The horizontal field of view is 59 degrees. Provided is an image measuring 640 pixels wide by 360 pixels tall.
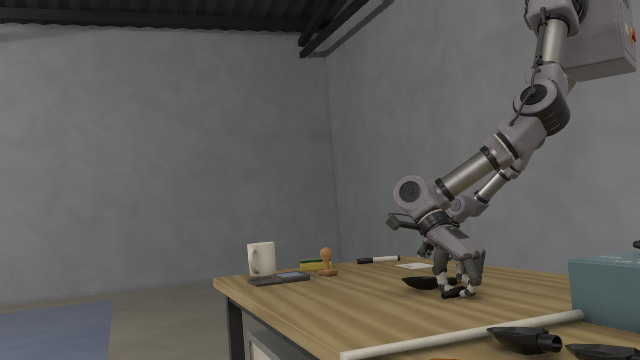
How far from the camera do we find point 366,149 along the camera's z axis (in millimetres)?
7775

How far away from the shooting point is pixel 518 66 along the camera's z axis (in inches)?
187.76

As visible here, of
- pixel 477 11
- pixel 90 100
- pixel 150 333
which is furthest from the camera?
pixel 90 100

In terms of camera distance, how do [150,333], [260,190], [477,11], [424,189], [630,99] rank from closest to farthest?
[424,189] < [630,99] < [150,333] < [477,11] < [260,190]

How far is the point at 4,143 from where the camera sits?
24.348 ft

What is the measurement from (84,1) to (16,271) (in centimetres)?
363.3

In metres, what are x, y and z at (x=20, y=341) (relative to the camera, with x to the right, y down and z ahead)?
(-2.567, 1.384, 4.805)

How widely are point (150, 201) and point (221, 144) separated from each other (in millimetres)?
1321

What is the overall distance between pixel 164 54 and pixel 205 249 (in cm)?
291.4

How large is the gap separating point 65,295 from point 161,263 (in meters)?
1.30

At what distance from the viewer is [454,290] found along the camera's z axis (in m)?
1.03

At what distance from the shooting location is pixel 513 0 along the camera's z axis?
15.681ft

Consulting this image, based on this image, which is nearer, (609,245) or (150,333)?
(609,245)

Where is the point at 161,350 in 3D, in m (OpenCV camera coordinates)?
(-1.147, 1.234, 4.056)

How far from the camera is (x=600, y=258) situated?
0.77 m

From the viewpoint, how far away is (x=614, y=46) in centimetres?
134.2

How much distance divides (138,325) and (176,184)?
129.46 inches

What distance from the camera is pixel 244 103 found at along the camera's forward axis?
8.54 metres

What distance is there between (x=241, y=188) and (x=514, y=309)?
7.69 meters

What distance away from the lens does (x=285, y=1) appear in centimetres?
788.5

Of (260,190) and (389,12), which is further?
(260,190)

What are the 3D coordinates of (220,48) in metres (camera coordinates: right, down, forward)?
(-1.506, -1.990, 8.484)
